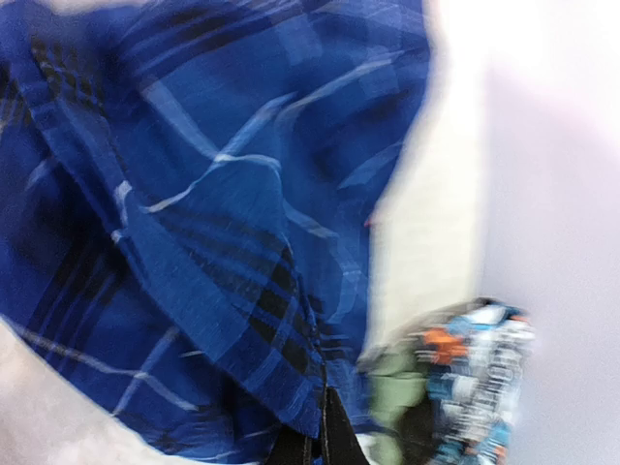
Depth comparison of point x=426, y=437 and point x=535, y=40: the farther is point x=535, y=40.
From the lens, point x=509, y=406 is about 41.6 cm away.
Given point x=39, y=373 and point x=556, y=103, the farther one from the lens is point x=556, y=103.
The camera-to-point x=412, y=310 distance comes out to 38.9 cm.
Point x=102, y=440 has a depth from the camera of 20.8 cm.
